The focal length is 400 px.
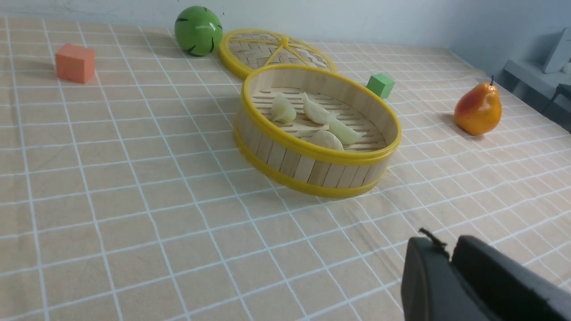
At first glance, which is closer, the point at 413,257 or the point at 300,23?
the point at 413,257

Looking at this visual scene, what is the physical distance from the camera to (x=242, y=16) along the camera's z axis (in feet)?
2.584

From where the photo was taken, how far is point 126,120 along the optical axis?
499 mm

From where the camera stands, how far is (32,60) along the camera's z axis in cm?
53.9

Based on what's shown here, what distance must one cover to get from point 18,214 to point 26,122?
0.136 meters

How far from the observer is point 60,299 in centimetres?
31.2

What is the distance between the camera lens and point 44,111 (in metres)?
0.467

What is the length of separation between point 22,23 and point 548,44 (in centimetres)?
147.0

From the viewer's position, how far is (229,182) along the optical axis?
18.49 inches

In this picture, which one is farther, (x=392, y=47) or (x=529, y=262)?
(x=392, y=47)

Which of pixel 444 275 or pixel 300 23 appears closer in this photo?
pixel 444 275

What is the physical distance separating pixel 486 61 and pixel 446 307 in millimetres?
1340

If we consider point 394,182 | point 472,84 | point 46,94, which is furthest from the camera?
point 472,84

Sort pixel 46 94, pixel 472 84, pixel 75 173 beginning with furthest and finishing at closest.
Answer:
pixel 472 84
pixel 46 94
pixel 75 173

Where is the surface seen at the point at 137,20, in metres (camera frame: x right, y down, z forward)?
(-0.262, -0.252, 0.702)

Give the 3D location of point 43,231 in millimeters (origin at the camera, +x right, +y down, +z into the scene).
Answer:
(-212, 57, 351)

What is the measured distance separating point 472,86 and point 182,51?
2.340 ft

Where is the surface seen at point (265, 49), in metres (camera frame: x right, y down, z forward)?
(-0.041, -0.206, 0.714)

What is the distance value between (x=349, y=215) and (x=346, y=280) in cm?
9.9

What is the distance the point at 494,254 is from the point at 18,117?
0.497 m

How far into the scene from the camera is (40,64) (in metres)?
0.537

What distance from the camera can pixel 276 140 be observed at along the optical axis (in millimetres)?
468

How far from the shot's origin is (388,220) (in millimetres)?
511
